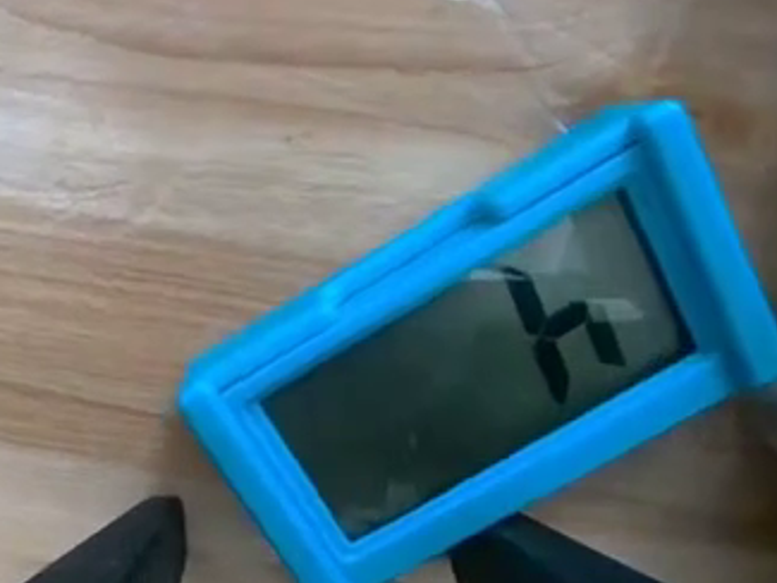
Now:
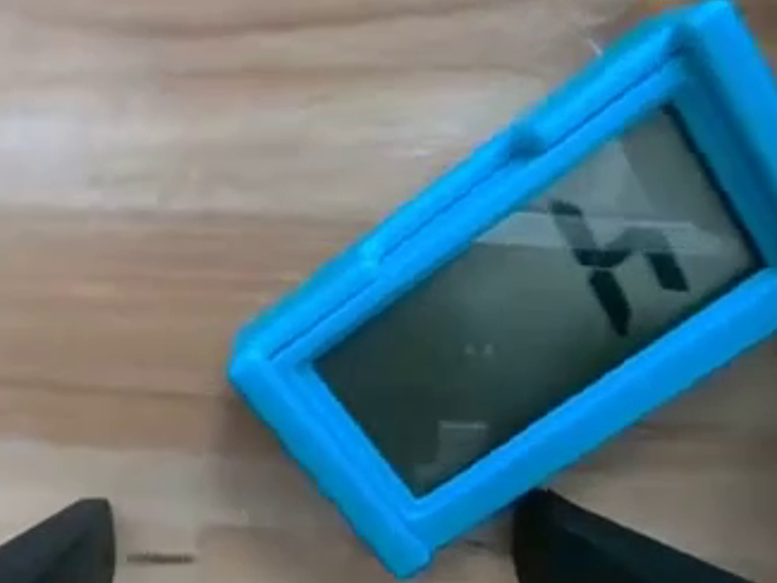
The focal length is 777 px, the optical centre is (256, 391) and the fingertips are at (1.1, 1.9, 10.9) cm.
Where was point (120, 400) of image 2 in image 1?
[59, 406]
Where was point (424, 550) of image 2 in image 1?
out of view
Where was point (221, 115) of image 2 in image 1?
[198, 137]
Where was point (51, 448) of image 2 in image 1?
out of view
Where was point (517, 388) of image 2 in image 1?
[457, 443]
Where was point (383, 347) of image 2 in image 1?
[332, 391]
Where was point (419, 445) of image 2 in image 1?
[358, 490]
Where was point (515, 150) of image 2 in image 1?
[477, 216]
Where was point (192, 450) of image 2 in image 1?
[127, 466]
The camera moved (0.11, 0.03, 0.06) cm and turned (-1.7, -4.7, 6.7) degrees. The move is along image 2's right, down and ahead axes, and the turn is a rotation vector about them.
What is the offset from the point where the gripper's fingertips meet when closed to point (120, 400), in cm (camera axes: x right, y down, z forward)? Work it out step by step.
Match in image 1: (59, 406)
Lens distortion: small
Without the rotation = (59, 406) rotated by (1.7, 4.7, -6.7) degrees = (127, 402)
Shift in x = 127 - 120 = 7 px, too small to triangulate
Depth ≈ 10.2 cm
Right of the camera = (x - centre x) × depth / focal length = (120 - 256) × 10.2 / 777 = -1.8 cm
Down from the camera = (y - centre y) × depth / focal length = (400 - 391) × 10.2 / 777 = 0.1 cm
From the fingertips = (right, down, depth) - fingertips = (-1.8, 0.1, 10.2) - (1.1, 1.9, 10.9) = (-2.9, -1.8, -0.7) cm
Would closing now pinch that exact spot? no
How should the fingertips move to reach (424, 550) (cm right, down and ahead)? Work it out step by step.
Match in image 1: out of view, so can't triangulate
Depth ≈ 9.3 cm
Right of the camera = (x - centre x) × depth / focal length = (424 - 256) × 9.3 / 777 = 2.0 cm
Down from the camera = (y - centre y) × depth / focal length = (550 - 391) × 9.3 / 777 = 1.9 cm
From the fingertips = (right, down, depth) - fingertips = (2.0, 1.9, 9.3) - (1.1, 1.9, 10.9) = (0.9, 0.0, -1.6) cm
Would closing now pinch that exact spot? yes
